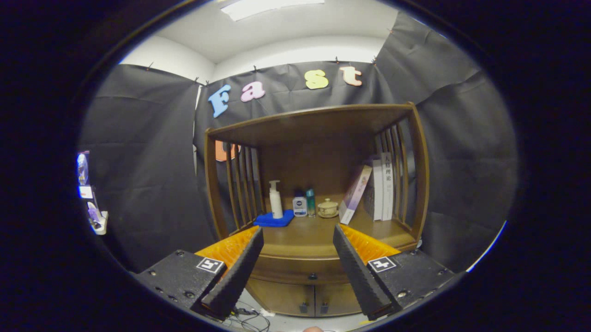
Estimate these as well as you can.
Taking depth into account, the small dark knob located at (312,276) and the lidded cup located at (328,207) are 13 inches apart.
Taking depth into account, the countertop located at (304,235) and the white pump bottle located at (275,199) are 9 inches apart.
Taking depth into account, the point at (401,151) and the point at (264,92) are 42 inches apart.
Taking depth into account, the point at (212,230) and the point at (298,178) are 38 inches apart.
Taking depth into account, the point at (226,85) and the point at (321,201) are 55 inches apart.
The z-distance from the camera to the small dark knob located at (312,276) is 12 inches.
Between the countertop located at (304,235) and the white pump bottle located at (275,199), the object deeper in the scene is the white pump bottle.
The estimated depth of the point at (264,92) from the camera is 40 inches.
